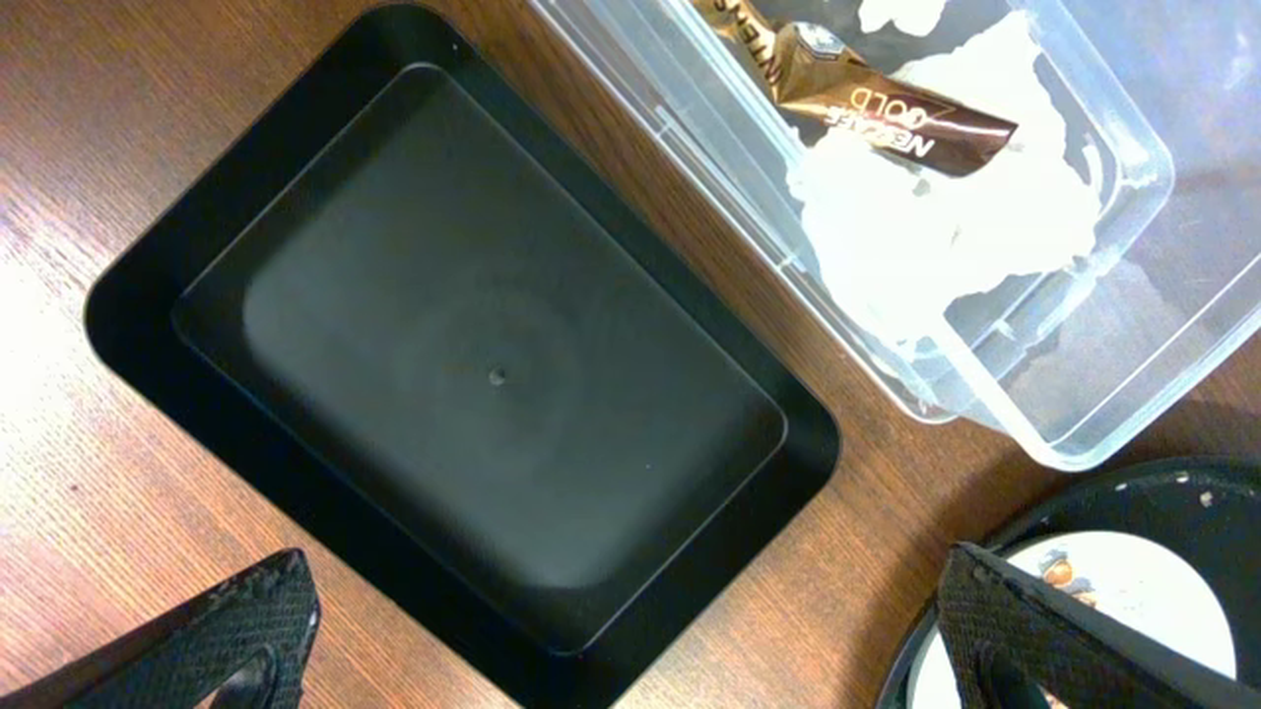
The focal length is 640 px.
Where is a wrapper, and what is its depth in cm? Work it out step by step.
Position in the image: (879, 109)
Opposite edges: (826, 124), (859, 57)
Span in pixels = √((859 - 826)² + (124 - 57)²) = 75 px
True span ≈ 3.1 cm
Distance = focal length × true span / span in pixels = 640 × 3.1 / 75 = 26.5 cm
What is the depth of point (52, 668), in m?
0.288
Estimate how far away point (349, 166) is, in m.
0.282
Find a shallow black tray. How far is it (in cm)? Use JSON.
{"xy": [493, 375], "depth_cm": 29.9}
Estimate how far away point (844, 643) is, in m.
0.339
